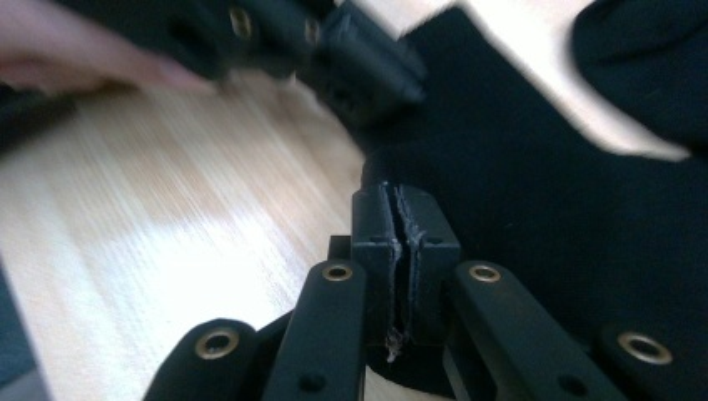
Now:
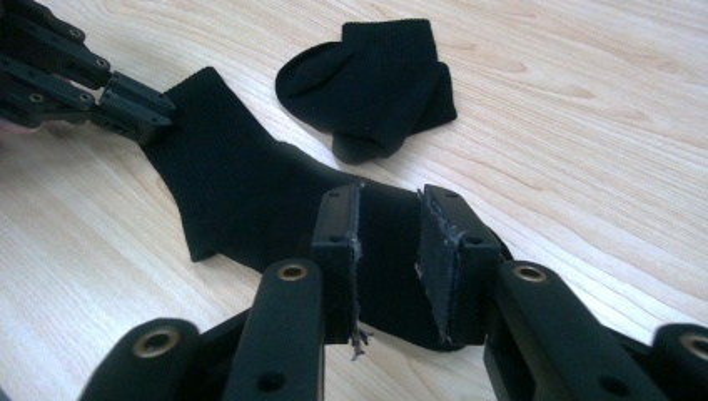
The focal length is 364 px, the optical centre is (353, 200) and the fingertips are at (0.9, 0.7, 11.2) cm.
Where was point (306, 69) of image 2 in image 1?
[640, 15]
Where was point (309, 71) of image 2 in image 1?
[646, 18]
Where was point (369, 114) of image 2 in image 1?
out of view
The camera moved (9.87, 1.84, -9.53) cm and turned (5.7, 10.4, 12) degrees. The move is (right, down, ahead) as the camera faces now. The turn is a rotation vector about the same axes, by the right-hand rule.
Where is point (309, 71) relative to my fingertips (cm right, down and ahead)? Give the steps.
Match in image 1: (646, 18)
Lens distortion: small
Without the rotation = (646, 18) rotated by (-5.7, -10.4, -12) degrees = (508, 36)
Parallax in x = 508 - 309 = 199 px
Pixels from centre = 508 - 353 = 155 px
Depth = (focal length * move right - pixels from centre * move ahead) / parallax = (364 * 9.87 - 155 * (-9.53)) / 199 = (3592.68 - (-1477.15)) / 199 = 5069.83 / 199 = 25.5 cm
Right of the camera = (x - centre x) * depth / focal length = (309 - 353) * 25.5 / 364 = -3.1 cm
Down from the camera = (y - centre y) * depth / focal length = (71 - 200) * 25.5 / 364 = -9.0 cm
Offset = (right, down, depth) - fingertips = (-3.1, -9.0, 25.5) - (0.9, 0.7, 11.2) = (-4.0, -9.7, 14.3) cm
Is that point where the fingertips would close? no
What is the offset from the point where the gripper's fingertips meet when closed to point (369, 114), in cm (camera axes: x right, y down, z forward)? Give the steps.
Match in image 1: out of view, so can't triangulate
Depth ~ 23.3 cm
Right of the camera = (x - centre x) * depth / focal length = (369 - 353) * 23.3 / 364 = 1.0 cm
Down from the camera = (y - centre y) * depth / focal length = (114 - 200) * 23.3 / 364 = -5.5 cm
Offset = (right, down, depth) - fingertips = (1.0, -5.5, 23.3) - (0.9, 0.7, 11.2) = (0.1, -6.2, 12.1) cm
Is that point where the fingertips would close? no
